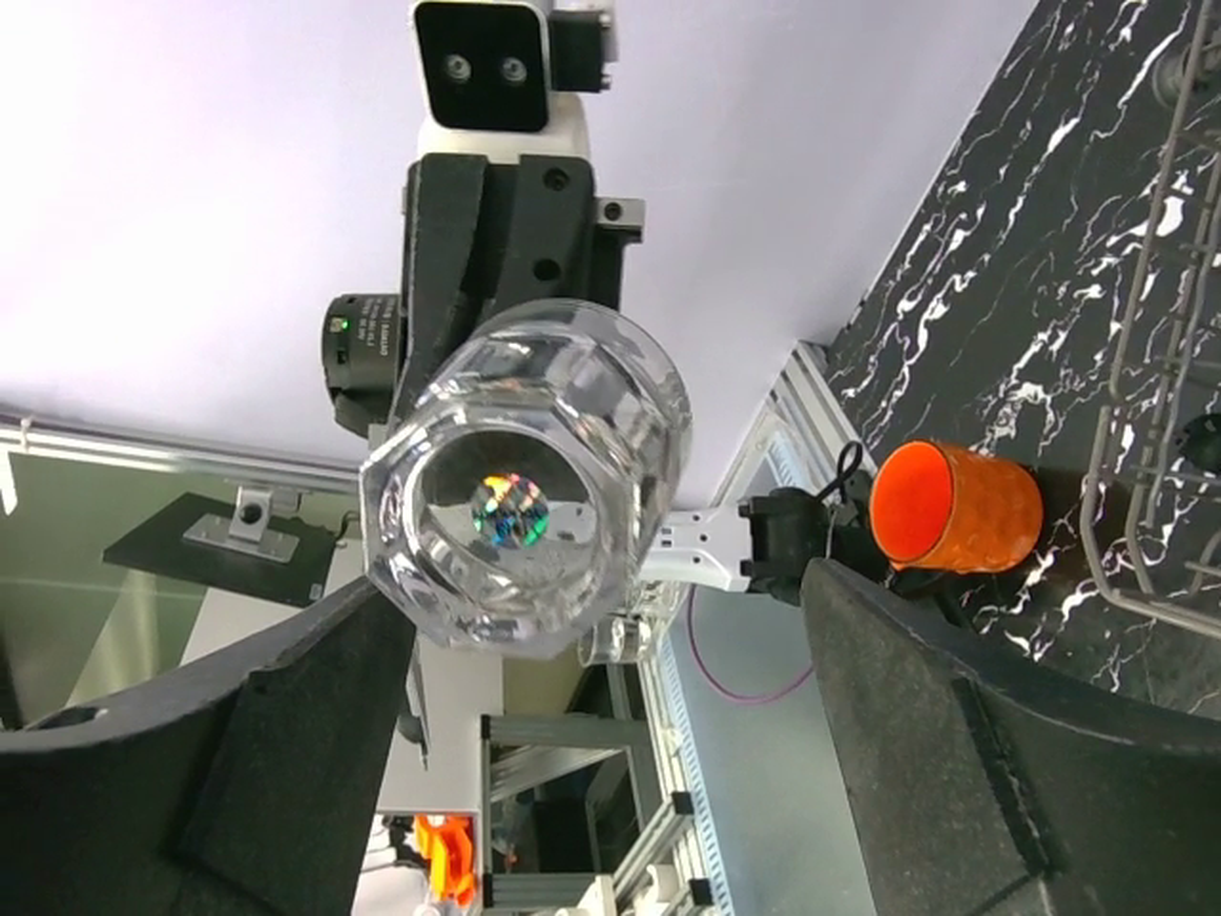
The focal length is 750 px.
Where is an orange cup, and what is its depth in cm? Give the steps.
Location: (954, 506)
Edges: (951, 572), (963, 447)
Size in the image = √((963 - 951)² + (572 - 447)²) = 126 px
Physical size ≈ 8.8 cm
Distance from the camera = focal length × physical size / size in the image = 750 × 8.8 / 126 = 52.4 cm
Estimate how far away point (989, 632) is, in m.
0.548
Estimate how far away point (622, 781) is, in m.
2.752
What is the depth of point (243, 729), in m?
0.078
